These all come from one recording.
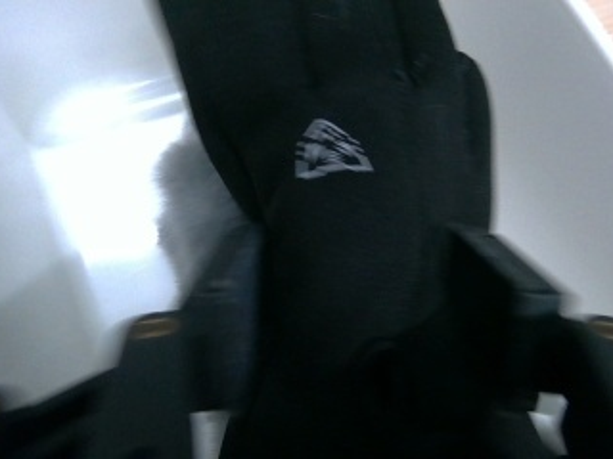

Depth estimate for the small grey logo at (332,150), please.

about 105 mm

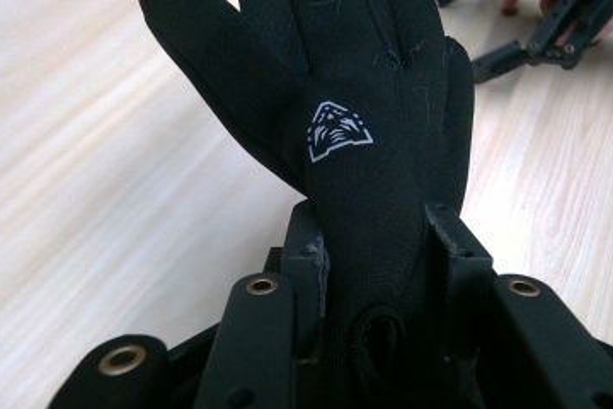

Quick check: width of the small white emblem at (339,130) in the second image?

about 15 mm

